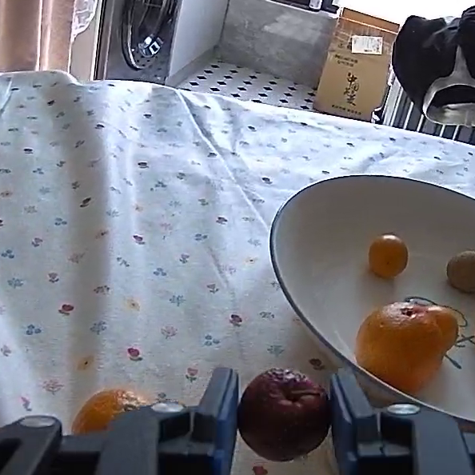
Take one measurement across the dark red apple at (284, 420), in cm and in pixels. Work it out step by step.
Physical size ≈ 2.2 cm
Endpoints: (284, 368), (284, 461)
Size in the image = 461 - 368 = 93 px
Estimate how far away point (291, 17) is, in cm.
274.2
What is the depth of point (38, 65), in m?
1.181
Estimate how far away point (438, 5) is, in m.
2.654
